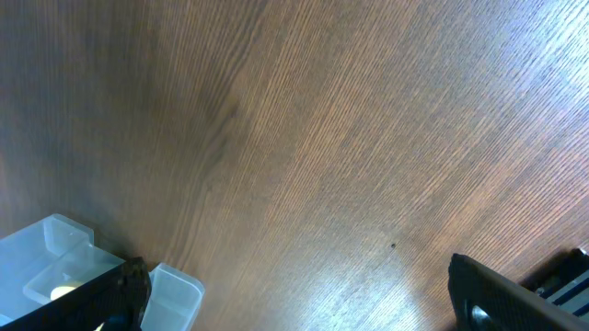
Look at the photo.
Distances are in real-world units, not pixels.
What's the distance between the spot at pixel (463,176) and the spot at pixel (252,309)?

0.301 meters or so.

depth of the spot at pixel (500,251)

About 0.271 meters from the camera.

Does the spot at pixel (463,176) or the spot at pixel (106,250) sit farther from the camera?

I'd go with the spot at pixel (106,250).

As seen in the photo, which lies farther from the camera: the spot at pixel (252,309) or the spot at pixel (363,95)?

The spot at pixel (252,309) is more distant.

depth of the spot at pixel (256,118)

About 0.276 meters from the camera.

